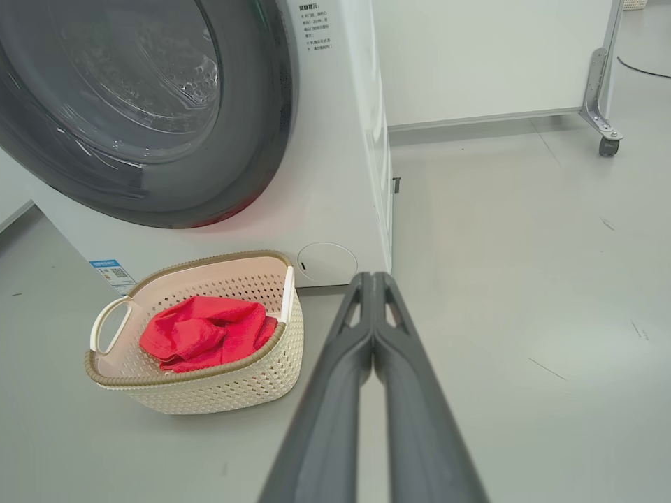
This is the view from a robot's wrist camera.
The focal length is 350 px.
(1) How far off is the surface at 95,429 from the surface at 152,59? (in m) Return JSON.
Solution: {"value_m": 0.573}
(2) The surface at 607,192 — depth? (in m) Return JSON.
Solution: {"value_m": 0.749}
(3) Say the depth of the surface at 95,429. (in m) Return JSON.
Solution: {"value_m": 0.567}
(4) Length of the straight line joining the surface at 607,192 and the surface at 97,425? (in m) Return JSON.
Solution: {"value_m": 1.117}
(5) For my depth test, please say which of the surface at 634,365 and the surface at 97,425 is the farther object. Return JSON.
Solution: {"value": "surface at 97,425"}
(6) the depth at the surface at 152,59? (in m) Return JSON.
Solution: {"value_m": 0.465}
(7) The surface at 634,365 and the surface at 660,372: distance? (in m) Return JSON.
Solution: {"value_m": 0.032}
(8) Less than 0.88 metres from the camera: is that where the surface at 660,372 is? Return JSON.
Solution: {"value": true}
